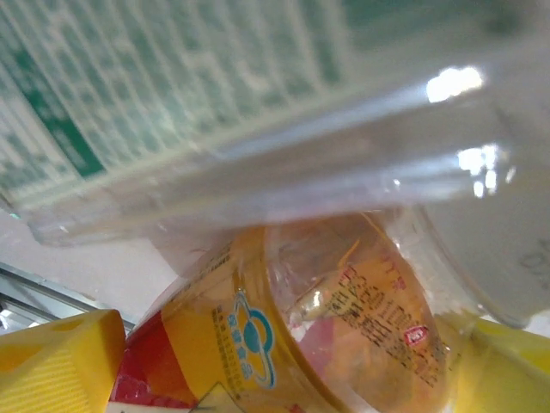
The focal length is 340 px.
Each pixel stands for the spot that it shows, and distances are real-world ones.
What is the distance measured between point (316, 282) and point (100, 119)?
8.7 centimetres

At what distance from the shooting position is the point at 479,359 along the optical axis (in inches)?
2.92

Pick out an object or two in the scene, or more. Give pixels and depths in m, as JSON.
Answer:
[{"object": "red-orange bottle", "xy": [302, 326], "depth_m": 0.076}, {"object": "green-labelled bottle", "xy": [214, 94], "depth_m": 0.093}]

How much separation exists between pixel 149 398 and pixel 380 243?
69 millimetres

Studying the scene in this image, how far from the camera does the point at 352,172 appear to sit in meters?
0.092

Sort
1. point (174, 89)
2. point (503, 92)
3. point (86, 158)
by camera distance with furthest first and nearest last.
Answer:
1. point (86, 158)
2. point (174, 89)
3. point (503, 92)

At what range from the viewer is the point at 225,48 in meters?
0.085

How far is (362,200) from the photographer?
0.312 ft

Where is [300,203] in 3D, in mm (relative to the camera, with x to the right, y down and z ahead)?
(8, -1, 103)

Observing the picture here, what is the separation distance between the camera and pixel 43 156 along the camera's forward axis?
0.130m

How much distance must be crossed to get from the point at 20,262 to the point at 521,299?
231mm

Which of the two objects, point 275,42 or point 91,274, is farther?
point 91,274

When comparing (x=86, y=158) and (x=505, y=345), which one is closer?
(x=505, y=345)

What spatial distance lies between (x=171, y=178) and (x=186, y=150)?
0.044 feet

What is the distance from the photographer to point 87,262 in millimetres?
161

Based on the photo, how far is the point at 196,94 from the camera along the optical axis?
95mm

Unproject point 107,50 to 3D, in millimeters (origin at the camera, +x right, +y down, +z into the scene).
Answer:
(-47, -45, 95)

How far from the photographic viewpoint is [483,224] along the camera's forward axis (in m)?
0.085
